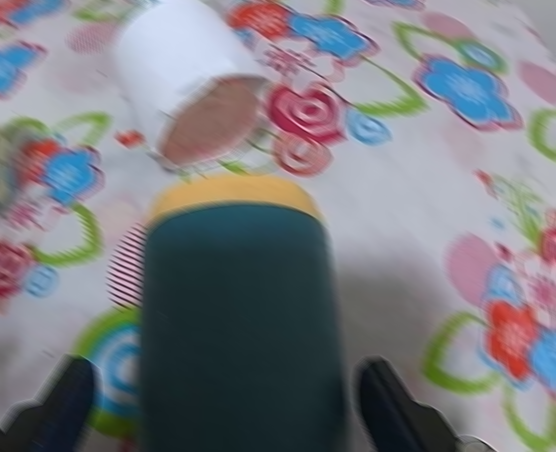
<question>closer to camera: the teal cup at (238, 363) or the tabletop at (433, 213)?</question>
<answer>teal cup</answer>
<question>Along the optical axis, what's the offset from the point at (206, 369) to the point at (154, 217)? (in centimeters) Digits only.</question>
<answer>3.4</answer>
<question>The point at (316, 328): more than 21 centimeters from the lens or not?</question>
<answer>No</answer>
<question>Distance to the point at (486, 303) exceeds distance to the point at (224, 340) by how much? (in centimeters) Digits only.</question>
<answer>7.0</answer>
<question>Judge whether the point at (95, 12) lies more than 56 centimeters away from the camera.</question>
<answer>No</answer>
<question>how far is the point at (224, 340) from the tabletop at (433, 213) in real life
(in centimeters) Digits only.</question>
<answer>14.0</answer>
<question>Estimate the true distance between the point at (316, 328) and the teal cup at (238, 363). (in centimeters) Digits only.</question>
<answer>2.5</answer>
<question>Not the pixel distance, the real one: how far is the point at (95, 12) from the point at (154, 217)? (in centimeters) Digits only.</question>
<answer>29.9</answer>
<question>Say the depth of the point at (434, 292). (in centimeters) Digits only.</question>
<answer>17.8</answer>
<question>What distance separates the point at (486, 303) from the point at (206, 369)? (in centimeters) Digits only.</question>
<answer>13.7</answer>
